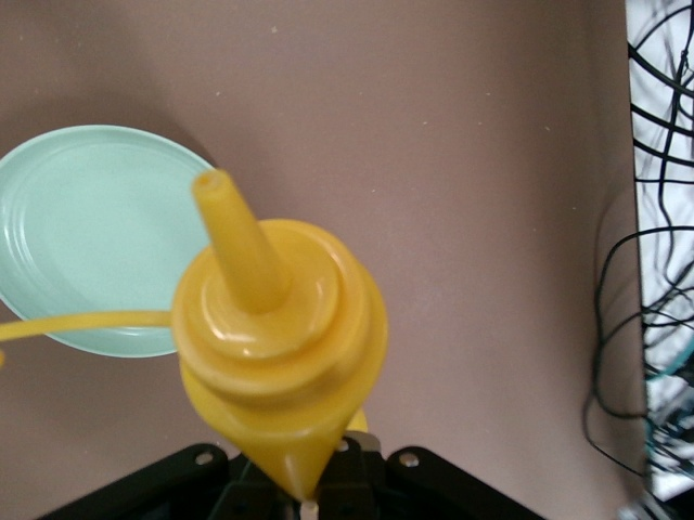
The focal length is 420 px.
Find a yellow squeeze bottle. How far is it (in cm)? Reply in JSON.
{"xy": [277, 325], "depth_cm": 8.6}
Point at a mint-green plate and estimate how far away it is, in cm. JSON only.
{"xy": [87, 238], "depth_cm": 33.4}
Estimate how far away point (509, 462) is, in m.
0.63
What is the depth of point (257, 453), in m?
0.10
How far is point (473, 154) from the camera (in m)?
0.38
